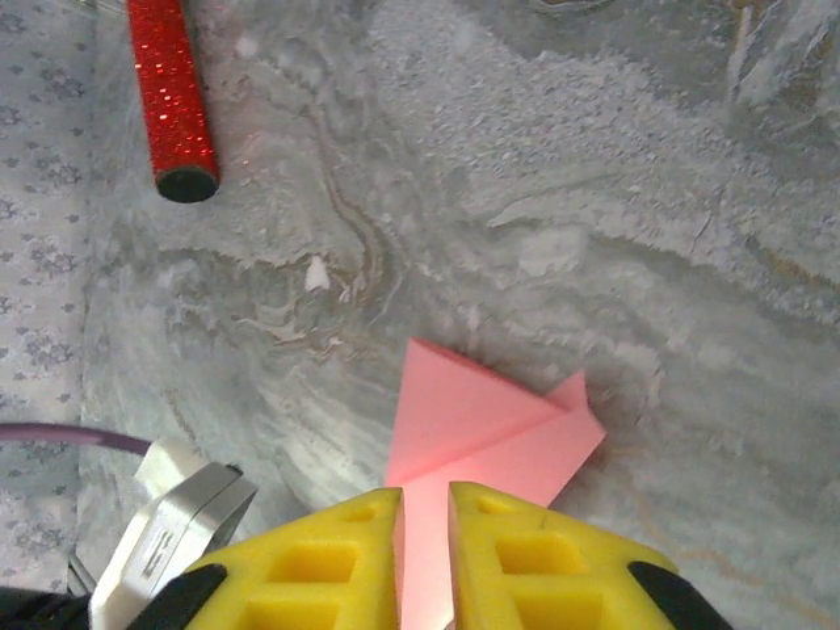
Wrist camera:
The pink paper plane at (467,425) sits 81 mm from the gripper's fingertips.
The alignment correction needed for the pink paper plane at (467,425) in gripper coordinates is 15 mm right and 36 mm down.
